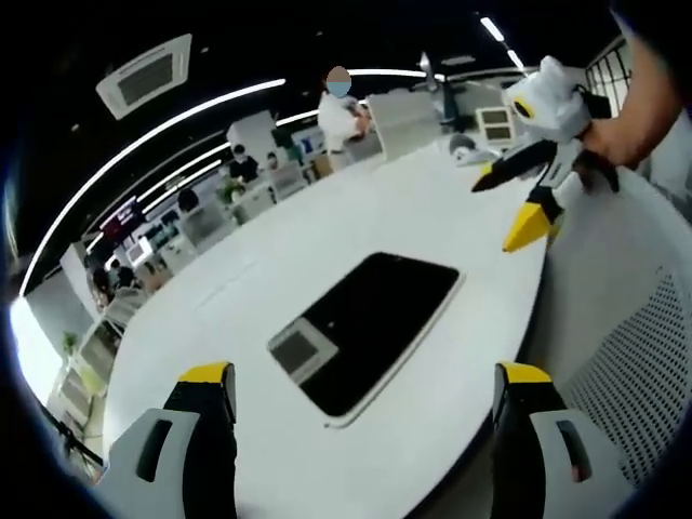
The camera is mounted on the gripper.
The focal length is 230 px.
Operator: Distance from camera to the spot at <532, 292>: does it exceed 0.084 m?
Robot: Yes
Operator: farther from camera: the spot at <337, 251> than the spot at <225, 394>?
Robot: Yes
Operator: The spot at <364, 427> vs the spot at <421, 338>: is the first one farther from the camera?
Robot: No
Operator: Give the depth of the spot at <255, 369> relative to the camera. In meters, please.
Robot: About 0.255 m.
